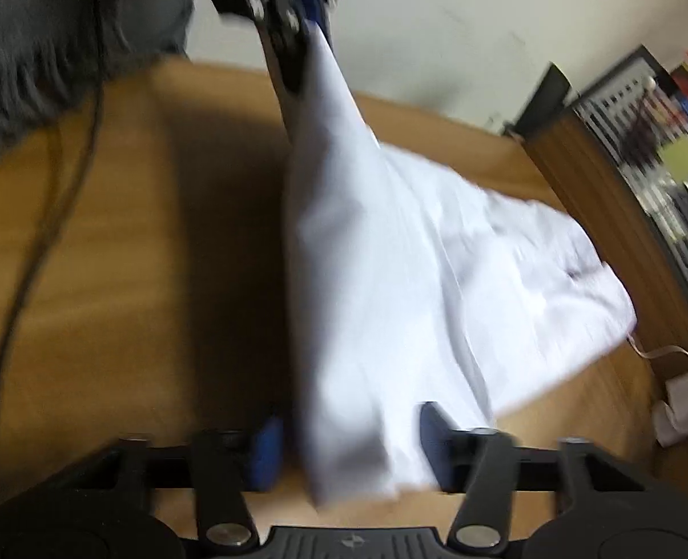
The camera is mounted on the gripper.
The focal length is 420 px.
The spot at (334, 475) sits 13.6 cm from the camera.
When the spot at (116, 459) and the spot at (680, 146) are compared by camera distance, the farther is the spot at (680, 146).
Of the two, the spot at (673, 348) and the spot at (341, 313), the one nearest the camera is the spot at (341, 313).
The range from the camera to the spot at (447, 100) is 228.2 cm.
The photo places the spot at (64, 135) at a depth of 18.0 cm.
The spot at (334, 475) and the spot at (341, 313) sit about 5.7 cm from each other.
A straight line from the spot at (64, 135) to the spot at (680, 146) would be 90.1 cm long.
